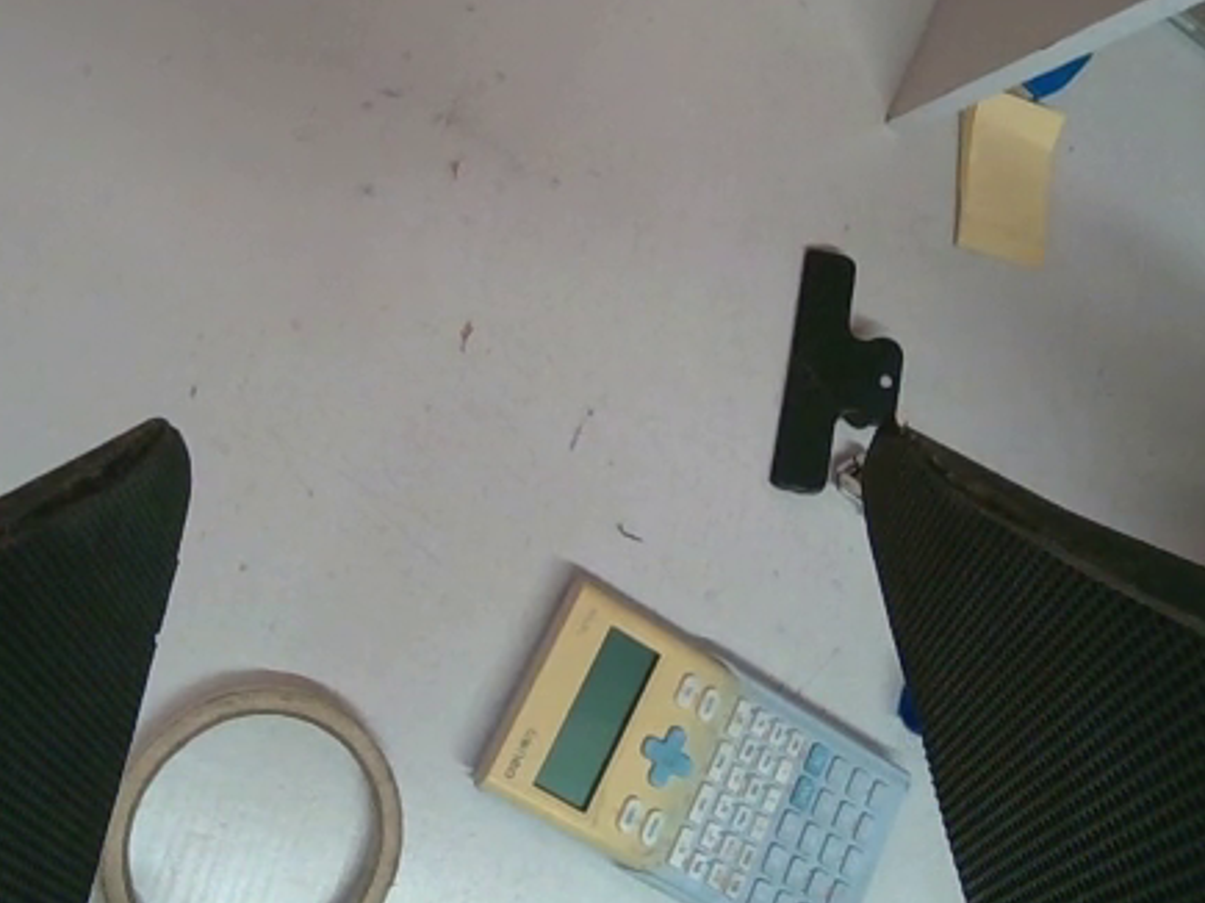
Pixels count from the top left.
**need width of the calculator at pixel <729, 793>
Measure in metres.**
approx. 0.079 metres

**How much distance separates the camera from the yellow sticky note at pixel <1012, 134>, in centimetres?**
approx. 49.9 centimetres

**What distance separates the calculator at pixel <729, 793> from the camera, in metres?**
approx. 0.393 metres

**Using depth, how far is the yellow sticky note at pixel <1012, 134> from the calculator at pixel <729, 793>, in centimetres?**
approx. 31.5 centimetres

